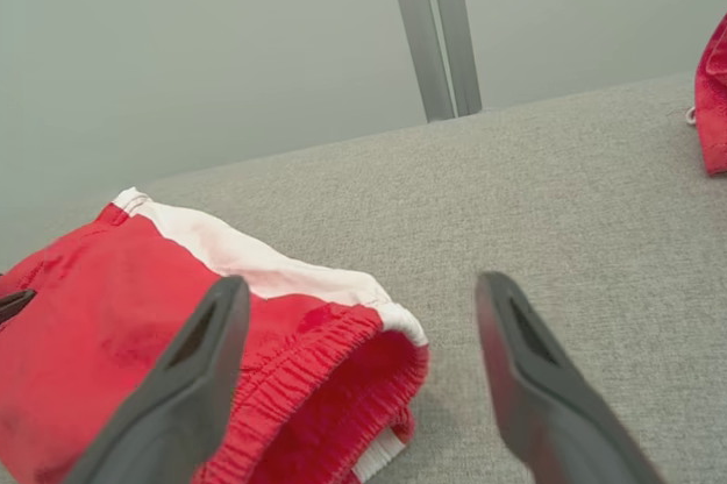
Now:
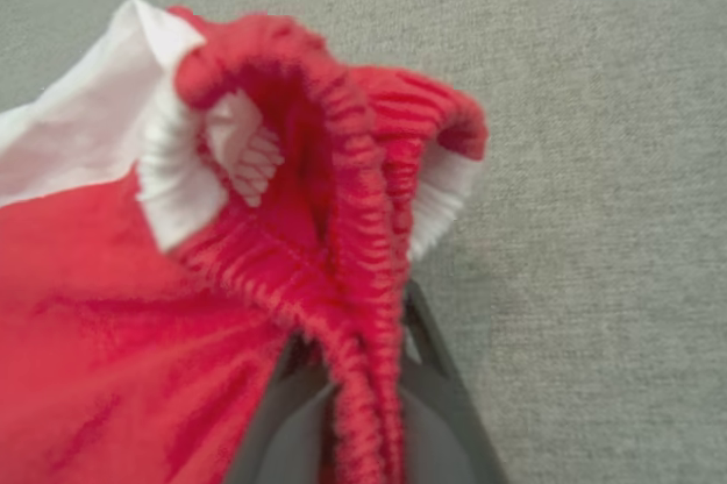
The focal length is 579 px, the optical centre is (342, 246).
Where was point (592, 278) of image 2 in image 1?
[478, 384]
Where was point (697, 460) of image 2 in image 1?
[523, 476]
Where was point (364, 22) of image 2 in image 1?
[367, 243]
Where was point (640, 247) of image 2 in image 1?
hidden
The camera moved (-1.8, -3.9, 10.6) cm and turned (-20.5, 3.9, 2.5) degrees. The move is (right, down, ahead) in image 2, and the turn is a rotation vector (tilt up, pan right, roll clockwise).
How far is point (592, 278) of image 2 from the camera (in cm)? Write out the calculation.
In image 1: (478, 384)
Lens distortion: small
Without the rotation = (478, 384) rotated by (20.5, -3.9, -2.5) degrees = (436, 168)
Parallax in x = 436 - 592 = -156 px
Pixels from centre = 436 - 342 = 94 px
Depth = (focal length × move right - pixels from centre × move ahead) / parallax = (579 × (-1.8) - 94 × 10.6) / (-156) = (-1042.2 - 996.4) / (-156) = -2038.6 / (-156) = 13.1 cm
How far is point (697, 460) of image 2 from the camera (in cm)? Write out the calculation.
In image 1: (523, 476)
Lens distortion: small
Without the rotation = (523, 476) rotated by (20.5, -3.9, -2.5) degrees = (474, 249)
Parallax in x = 474 - 697 = -223 px
Pixels from centre = 474 - 342 = 132 px
Depth = (focal length × move right - pixels from centre × move ahead) / parallax = (579 × (-1.8) - 132 × 10.6) / (-223) = (-1042.2 - 1399.2) / (-223) = -2441.4 / (-223) = 10.9 cm
